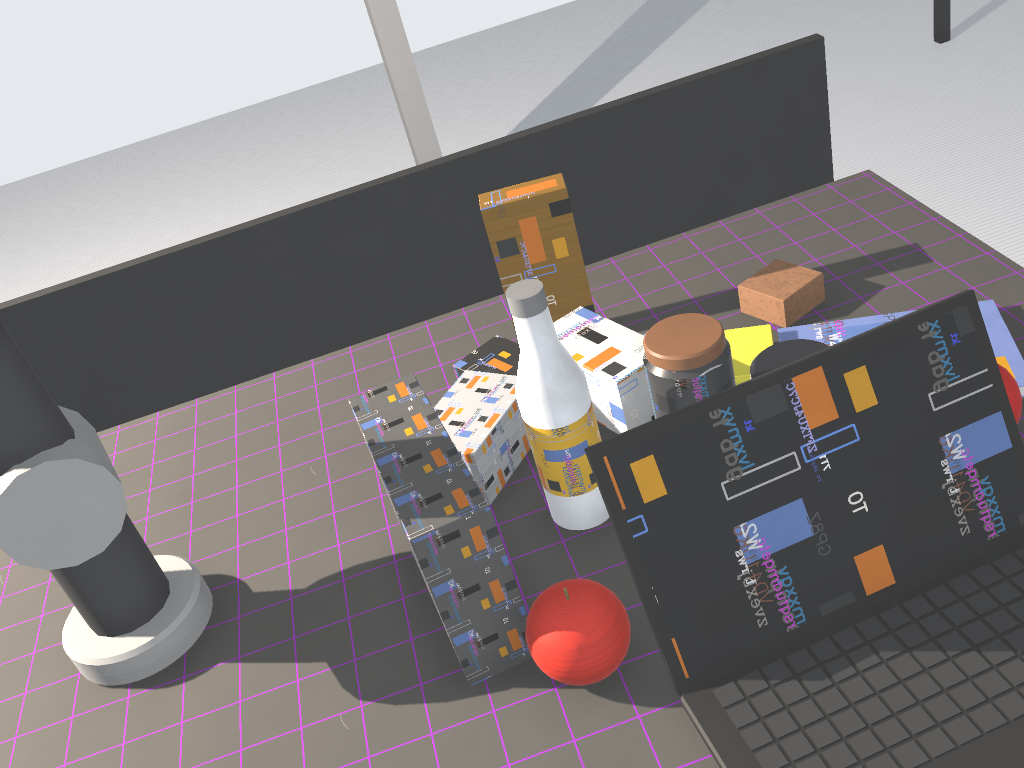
Next: the bottle at [555, 411] or point [153, 279], which is closer to the camera?

the bottle at [555, 411]

Estimate how far from the lens point [199, 585] is. Report lengths in mm.

The depth is 904 mm.

The box at [781, 293] and point [929, 587]: which of them is farther from the lens?

The box at [781, 293], I'd say.

Point [1008, 679] is how far from the camera, in mm?

About 662 mm from the camera.

How far from the bottle at [555, 411] is point [1008, 679], in mm?

Around 369 mm, point to point.

Which has more distance from the camera: point [415, 125] or point [791, 21]?

Point [791, 21], by depth.

Please tell me the depth of point [980, 405] as seen from the camera. Report lengths in mm.

It's about 738 mm away.

Point [929, 587] and point [980, 405]: distance, in mm?

They're about 138 mm apart.

